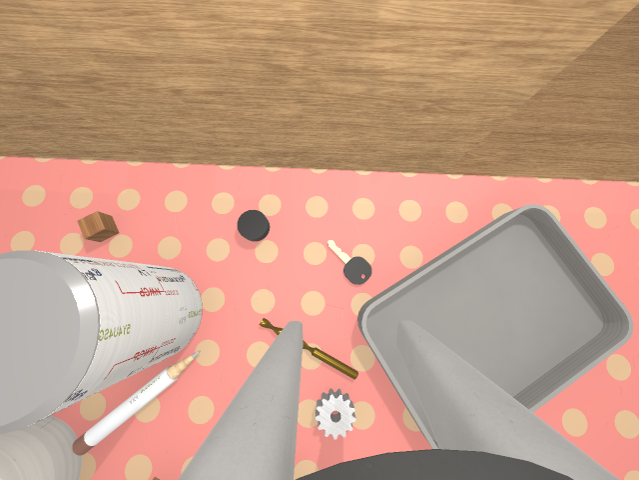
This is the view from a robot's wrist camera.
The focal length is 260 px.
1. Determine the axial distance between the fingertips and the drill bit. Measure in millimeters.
64 millimeters
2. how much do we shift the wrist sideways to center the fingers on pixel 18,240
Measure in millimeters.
274 millimeters to the left
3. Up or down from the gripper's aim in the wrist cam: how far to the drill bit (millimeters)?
61 millimeters down
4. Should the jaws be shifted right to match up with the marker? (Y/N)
N
